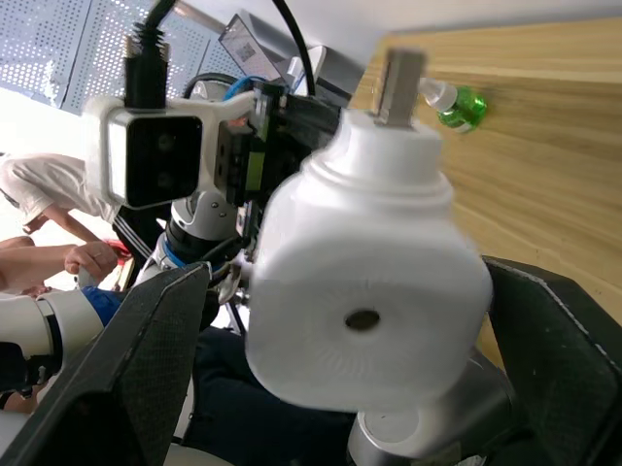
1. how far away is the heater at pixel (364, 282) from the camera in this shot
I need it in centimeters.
7.6 cm
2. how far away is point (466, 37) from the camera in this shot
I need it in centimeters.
45.0 cm
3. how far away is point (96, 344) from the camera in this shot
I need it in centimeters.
6.4 cm
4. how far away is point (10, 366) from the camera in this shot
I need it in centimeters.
25.3 cm
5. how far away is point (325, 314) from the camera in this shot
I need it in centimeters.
8.4 cm
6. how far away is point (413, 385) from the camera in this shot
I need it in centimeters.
9.3 cm
